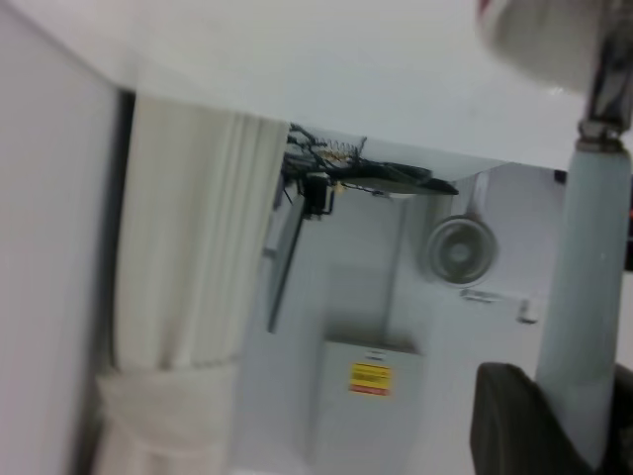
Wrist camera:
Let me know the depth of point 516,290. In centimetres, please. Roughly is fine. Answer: 296
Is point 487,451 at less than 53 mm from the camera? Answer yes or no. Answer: No.
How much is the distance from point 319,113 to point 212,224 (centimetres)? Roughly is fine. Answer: 20
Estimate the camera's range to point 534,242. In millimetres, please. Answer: 2943
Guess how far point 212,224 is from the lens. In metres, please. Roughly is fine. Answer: 0.74
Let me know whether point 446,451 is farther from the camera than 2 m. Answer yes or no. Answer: Yes.
